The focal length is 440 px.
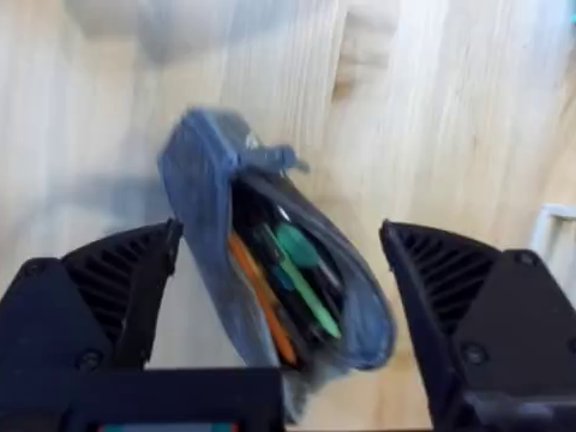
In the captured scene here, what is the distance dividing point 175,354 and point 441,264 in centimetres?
27.2

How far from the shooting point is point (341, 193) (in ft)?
1.252

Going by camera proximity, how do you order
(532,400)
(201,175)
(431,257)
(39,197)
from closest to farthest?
(532,400) < (431,257) < (201,175) < (39,197)

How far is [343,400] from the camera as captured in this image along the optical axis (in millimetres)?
402

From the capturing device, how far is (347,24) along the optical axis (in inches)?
14.41

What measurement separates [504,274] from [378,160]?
0.857 ft

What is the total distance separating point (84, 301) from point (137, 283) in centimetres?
2.0

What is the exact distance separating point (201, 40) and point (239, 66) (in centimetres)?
3.5

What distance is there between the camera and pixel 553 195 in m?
0.442

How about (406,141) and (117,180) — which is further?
(406,141)

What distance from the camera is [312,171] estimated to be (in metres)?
0.373

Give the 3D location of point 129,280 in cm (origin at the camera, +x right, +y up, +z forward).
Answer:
(-5.4, -2.2, 14.7)

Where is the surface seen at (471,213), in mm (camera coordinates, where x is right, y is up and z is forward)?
(172, 3, 418)

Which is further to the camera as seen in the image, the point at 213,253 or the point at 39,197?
the point at 39,197

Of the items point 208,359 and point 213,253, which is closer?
point 213,253

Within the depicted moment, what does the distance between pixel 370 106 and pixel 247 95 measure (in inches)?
4.22

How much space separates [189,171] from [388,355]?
195mm

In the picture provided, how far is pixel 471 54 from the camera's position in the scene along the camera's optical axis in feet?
1.315

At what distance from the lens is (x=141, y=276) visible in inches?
5.89

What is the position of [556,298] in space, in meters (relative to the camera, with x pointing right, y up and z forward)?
(0.076, -0.023, 0.126)

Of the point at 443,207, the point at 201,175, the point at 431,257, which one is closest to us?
the point at 431,257

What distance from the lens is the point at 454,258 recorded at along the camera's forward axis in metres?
0.151

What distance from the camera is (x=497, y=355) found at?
0.361ft
